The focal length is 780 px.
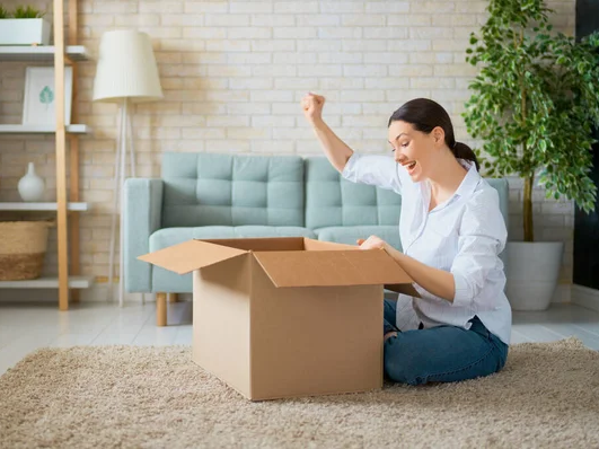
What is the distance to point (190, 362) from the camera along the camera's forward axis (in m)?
2.49

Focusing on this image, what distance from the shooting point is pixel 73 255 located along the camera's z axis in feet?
14.0

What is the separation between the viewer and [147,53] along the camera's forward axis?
13.1ft

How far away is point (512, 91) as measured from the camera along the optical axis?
4046mm

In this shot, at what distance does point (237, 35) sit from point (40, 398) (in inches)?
106

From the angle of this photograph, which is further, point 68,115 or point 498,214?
point 68,115

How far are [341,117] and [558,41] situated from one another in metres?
1.20

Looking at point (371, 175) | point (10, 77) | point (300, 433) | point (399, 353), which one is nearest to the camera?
point (300, 433)

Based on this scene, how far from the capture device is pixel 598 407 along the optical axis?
201cm

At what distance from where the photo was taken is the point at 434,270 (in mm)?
2041

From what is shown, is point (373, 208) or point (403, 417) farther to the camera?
point (373, 208)

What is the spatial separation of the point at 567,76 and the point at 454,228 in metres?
2.29

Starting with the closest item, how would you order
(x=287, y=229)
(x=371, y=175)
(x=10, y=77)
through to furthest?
(x=371, y=175), (x=287, y=229), (x=10, y=77)

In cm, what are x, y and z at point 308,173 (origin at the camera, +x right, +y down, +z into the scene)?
(5, -27, 411)

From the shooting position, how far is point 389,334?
7.35 ft

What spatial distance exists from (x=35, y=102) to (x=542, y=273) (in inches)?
111

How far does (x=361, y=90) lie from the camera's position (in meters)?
4.31

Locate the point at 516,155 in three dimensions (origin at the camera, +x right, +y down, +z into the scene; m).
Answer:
(1.12, -0.36, 4.05)

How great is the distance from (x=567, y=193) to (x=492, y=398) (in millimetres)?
2124

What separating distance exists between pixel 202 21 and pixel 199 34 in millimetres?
70

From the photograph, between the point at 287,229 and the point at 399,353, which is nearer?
the point at 399,353

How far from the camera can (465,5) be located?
432cm

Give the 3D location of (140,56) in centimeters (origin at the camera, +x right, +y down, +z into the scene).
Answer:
(-81, -85, 395)
